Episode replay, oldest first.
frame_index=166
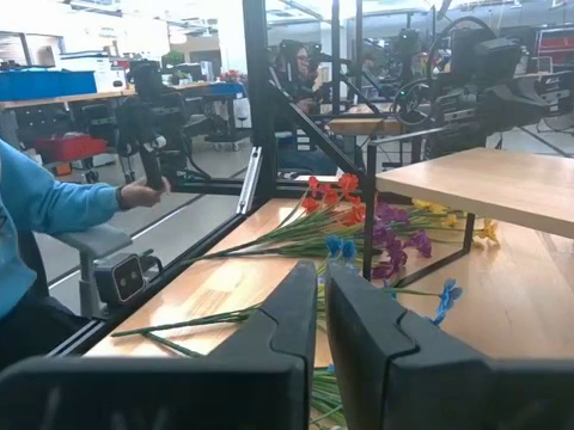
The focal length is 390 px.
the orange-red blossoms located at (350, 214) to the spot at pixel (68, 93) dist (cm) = 328.1
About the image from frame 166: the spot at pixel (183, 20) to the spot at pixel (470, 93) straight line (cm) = 422.7
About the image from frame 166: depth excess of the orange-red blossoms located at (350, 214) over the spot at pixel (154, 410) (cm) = 58.8
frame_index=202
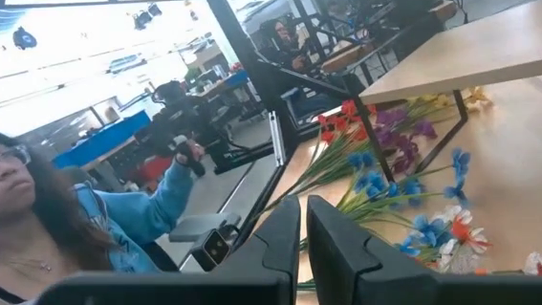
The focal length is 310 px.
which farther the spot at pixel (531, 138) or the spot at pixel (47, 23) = spot at pixel (47, 23)
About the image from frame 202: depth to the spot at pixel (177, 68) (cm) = 406.0
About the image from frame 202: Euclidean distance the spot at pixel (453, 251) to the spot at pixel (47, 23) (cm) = 406.0
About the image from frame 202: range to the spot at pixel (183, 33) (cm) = 405.7
